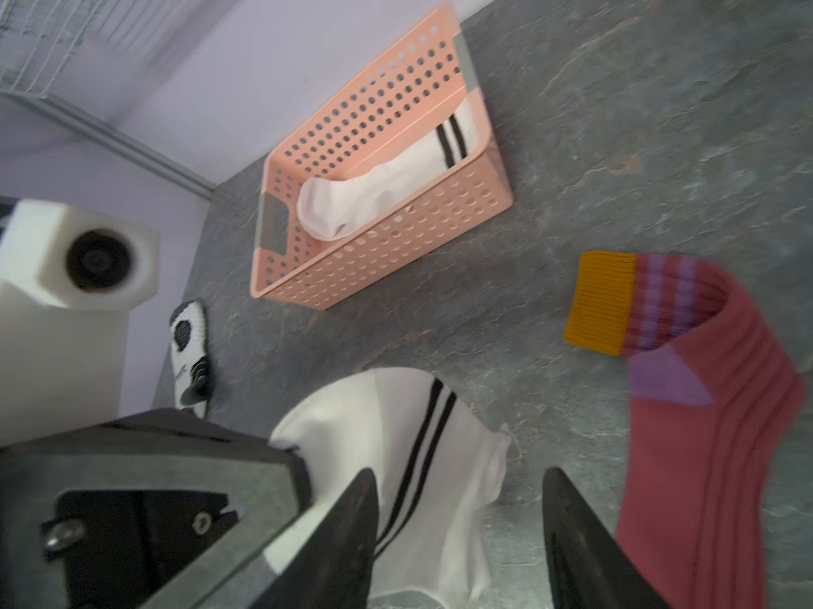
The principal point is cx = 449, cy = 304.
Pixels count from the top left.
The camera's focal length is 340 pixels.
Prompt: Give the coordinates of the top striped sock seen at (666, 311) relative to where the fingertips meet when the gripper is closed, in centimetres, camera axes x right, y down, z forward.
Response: [14.1, -4.1, 13.6]

